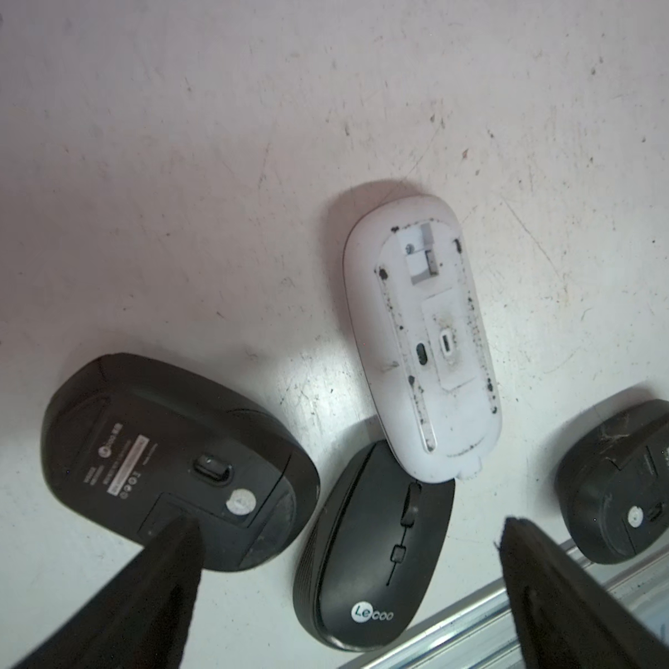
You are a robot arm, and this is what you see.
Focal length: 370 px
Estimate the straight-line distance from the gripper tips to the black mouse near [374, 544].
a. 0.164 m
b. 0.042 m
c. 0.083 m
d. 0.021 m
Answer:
c.
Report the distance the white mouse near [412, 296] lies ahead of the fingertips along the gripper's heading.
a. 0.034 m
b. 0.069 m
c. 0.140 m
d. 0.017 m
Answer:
b.
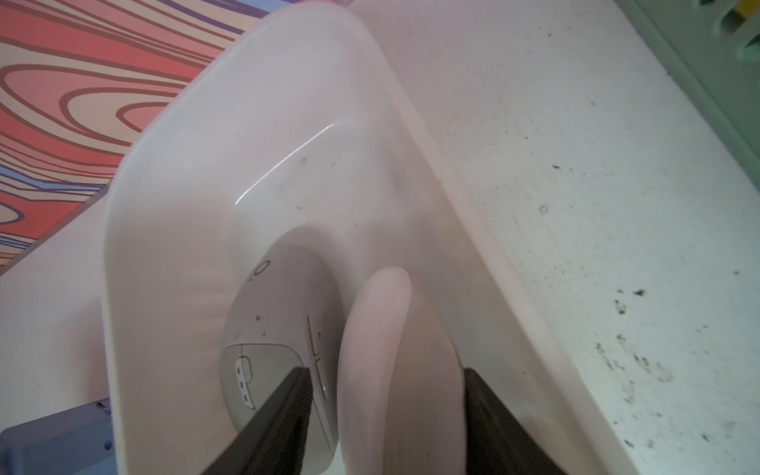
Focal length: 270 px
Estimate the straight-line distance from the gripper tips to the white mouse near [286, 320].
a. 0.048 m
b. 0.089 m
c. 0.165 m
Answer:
a.
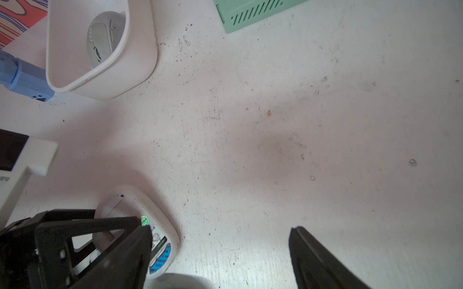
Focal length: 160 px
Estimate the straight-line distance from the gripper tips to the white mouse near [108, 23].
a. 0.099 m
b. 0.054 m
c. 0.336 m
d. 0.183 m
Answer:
c.
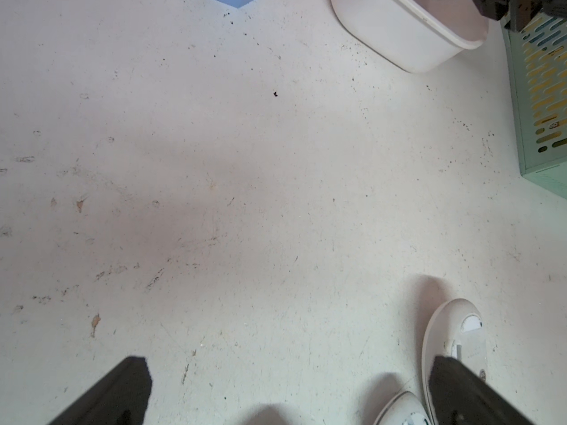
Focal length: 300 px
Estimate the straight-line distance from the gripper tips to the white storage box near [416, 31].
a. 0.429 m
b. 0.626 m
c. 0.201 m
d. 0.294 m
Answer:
d.
